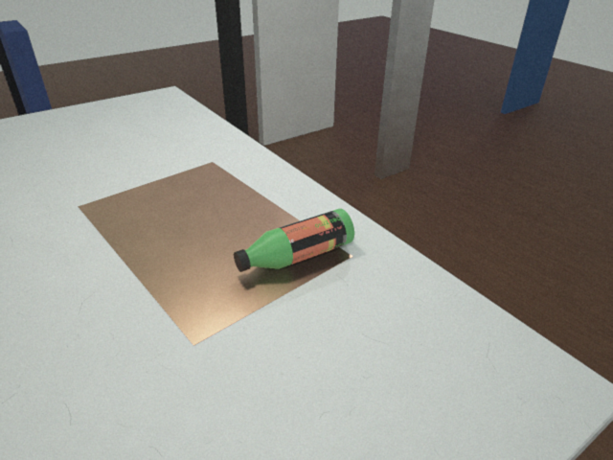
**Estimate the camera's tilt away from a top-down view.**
55 degrees

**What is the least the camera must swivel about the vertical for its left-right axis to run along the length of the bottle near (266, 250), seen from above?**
31 degrees

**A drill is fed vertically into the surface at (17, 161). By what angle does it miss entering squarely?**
0 degrees

